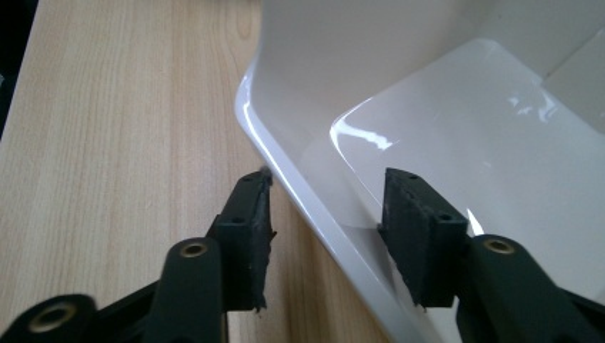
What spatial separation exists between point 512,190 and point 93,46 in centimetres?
25.3

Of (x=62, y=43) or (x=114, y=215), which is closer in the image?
(x=114, y=215)

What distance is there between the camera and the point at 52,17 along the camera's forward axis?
7.58 inches

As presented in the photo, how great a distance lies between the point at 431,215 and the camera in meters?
0.071

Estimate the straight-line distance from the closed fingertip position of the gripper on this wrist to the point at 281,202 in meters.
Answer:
0.033

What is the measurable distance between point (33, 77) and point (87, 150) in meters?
0.063

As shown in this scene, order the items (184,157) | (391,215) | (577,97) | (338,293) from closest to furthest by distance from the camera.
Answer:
1. (391,215)
2. (338,293)
3. (184,157)
4. (577,97)

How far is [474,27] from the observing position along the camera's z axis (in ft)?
0.646

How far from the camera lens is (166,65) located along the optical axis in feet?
0.584

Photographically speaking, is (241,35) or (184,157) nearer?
(184,157)

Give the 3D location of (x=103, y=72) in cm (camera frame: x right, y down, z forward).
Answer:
(-11.3, -5.6, 17.5)

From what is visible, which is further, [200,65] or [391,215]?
[200,65]

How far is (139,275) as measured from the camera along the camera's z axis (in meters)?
0.130

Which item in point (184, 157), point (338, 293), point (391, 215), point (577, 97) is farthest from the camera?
point (577, 97)

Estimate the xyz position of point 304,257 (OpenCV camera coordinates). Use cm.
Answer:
(0.1, 3.7, 13.4)

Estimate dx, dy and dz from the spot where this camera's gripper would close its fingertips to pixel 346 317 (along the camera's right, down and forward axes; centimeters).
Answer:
(0.9, 5.2, 1.1)

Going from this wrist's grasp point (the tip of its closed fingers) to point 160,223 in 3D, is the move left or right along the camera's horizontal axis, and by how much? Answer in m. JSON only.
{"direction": "left", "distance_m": 0.073}

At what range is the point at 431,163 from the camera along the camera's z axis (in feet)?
0.562

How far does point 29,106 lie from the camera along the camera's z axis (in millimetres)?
165

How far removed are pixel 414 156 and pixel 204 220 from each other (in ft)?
0.380

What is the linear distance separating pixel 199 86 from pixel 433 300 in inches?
6.03

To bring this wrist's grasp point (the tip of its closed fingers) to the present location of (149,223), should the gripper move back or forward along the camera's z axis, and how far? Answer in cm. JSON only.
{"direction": "forward", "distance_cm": 2.7}

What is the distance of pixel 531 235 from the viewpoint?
15.4 centimetres

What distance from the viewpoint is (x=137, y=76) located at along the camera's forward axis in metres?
0.174

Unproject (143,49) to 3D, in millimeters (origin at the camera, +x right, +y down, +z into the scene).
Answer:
(-94, -72, 183)

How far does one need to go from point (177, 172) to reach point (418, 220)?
117 mm

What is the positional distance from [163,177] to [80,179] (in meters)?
0.040
